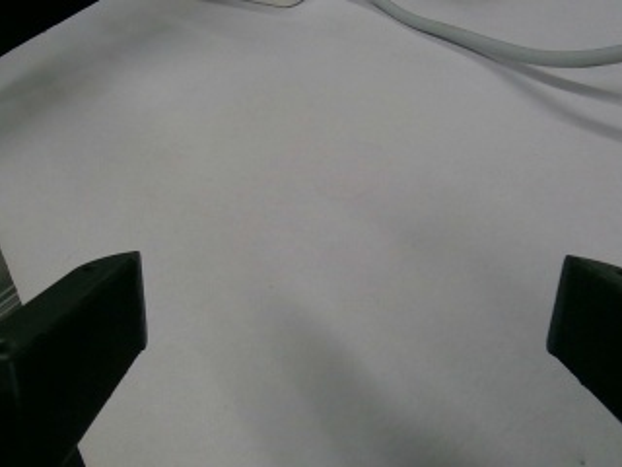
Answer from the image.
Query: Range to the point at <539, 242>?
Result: 6.4 in.
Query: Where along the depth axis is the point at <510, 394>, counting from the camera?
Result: Its depth is about 5.3 in.
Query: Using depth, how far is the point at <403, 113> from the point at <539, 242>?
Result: 4.0 in or so.
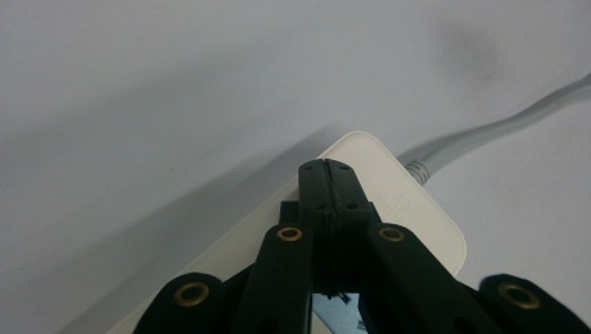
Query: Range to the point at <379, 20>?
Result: 7.6 in.
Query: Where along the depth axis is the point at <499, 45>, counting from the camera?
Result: Its depth is about 8.5 in.
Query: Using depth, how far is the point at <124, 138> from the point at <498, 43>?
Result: 9.8 in or so.
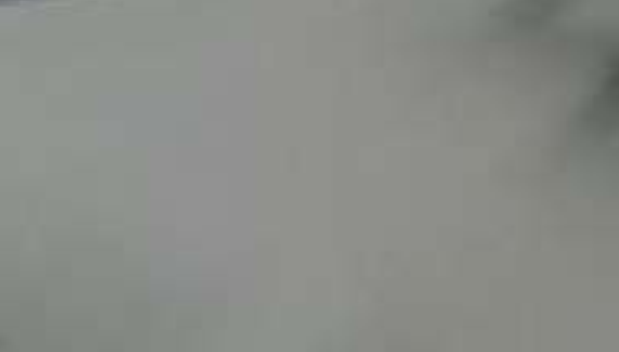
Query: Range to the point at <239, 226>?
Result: 8.6 in.
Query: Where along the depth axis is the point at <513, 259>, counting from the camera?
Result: Its depth is about 9.7 in.
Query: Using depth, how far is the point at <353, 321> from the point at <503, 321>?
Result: 2.0 in or so.
